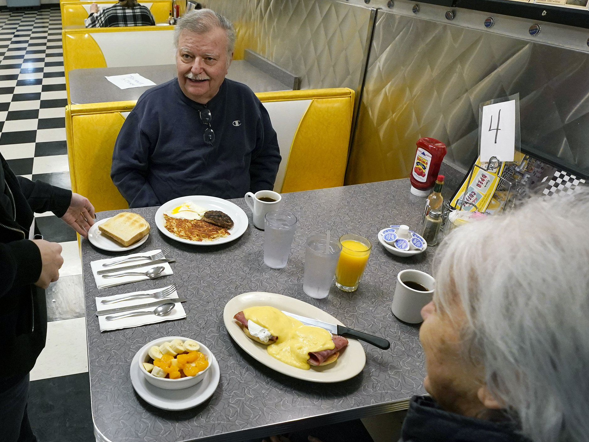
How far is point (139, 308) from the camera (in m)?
1.054
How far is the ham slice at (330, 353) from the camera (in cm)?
93.9
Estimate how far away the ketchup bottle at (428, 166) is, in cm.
166.4
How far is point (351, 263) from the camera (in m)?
1.166
